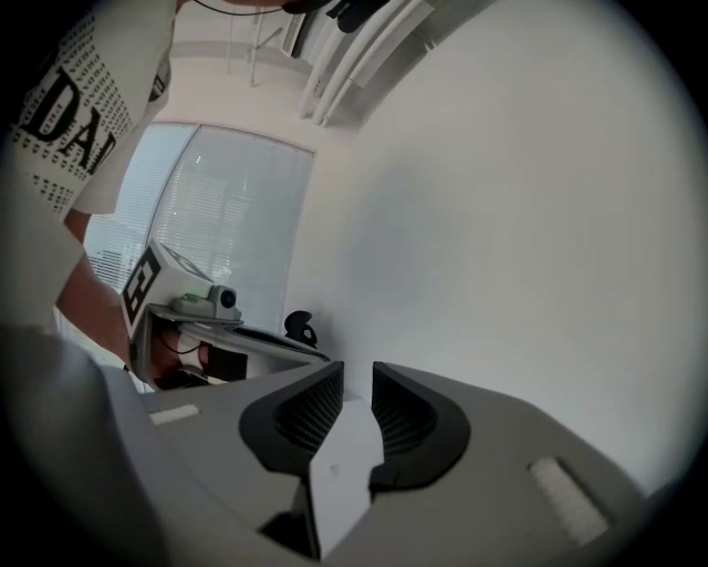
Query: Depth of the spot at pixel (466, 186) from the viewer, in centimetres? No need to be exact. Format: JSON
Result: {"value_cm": 36}
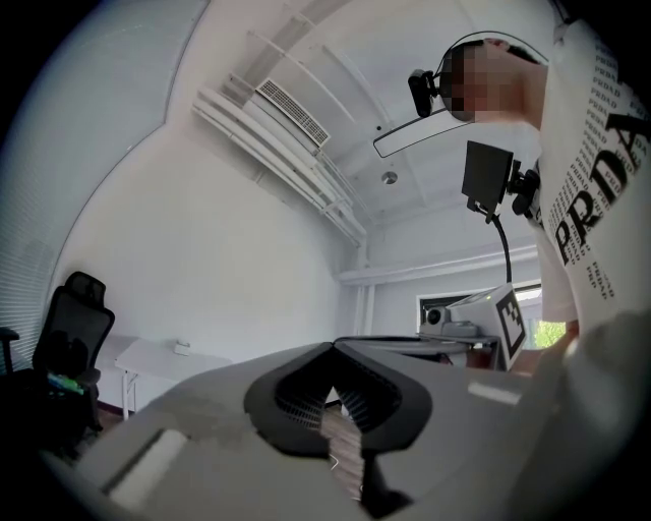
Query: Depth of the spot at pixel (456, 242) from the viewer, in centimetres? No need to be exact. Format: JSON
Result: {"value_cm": 185}
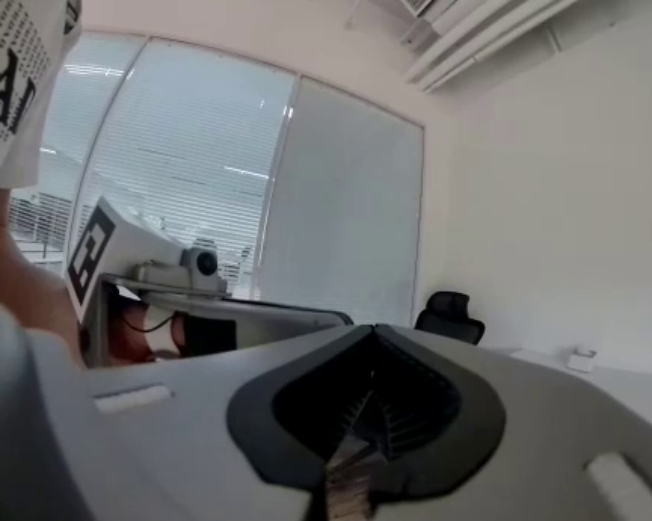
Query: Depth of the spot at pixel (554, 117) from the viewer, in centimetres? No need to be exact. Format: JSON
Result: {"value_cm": 75}
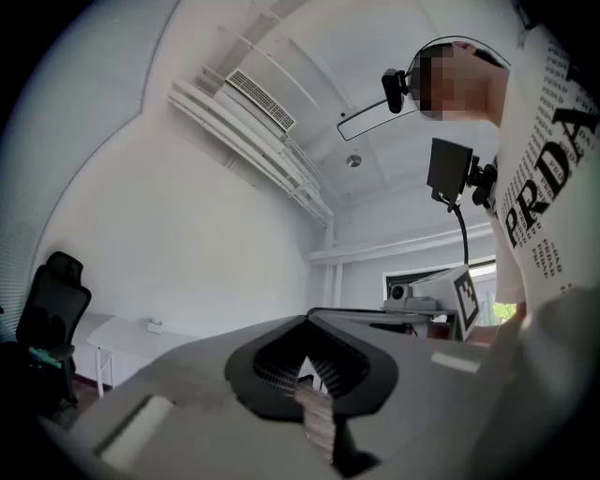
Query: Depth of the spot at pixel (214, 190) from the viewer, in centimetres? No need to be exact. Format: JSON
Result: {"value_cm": 144}
